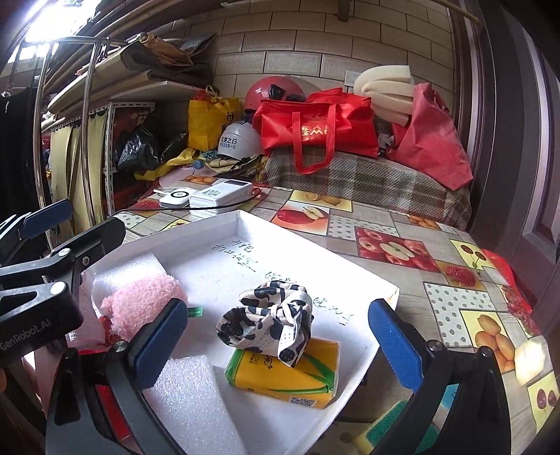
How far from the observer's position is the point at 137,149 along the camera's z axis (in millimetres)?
741

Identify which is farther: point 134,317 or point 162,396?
point 134,317

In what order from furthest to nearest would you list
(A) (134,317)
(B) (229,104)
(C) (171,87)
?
(B) (229,104) → (C) (171,87) → (A) (134,317)

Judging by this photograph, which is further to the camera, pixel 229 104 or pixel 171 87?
pixel 229 104

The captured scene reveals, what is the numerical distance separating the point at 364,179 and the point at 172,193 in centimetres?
54.4

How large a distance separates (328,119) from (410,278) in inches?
19.50

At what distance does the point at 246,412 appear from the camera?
11.1 centimetres

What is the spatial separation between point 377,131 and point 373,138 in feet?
0.53

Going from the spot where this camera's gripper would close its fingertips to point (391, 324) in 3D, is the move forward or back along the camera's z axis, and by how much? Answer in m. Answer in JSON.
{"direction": "back", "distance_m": 0.048}

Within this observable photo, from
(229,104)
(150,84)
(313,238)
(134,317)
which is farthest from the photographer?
(229,104)

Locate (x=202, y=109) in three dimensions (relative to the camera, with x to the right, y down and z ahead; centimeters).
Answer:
(-29.4, -49.9, 70.2)

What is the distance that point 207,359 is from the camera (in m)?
0.13

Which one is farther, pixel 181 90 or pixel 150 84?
pixel 181 90

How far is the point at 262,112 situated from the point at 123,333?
0.71 meters

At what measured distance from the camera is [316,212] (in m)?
0.45

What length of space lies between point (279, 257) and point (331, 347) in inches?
6.07

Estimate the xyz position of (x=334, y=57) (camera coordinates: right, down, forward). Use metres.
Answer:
(0.263, -0.828, 0.709)

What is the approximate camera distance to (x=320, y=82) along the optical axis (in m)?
0.79

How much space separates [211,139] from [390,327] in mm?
894

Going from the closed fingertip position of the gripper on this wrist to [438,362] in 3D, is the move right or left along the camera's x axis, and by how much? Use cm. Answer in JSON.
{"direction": "right", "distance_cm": 5.7}

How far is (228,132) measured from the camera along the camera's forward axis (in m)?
0.77

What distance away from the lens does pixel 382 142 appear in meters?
0.70

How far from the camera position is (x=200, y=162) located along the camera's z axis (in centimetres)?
73.4

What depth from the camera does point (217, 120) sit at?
0.76 metres

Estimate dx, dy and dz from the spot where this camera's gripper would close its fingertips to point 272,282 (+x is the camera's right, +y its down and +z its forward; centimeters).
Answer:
(-0.4, -0.3, 3.0)

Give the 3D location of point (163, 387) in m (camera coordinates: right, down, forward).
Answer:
(-0.073, 0.097, 0.099)

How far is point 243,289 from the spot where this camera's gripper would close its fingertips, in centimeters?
10.6
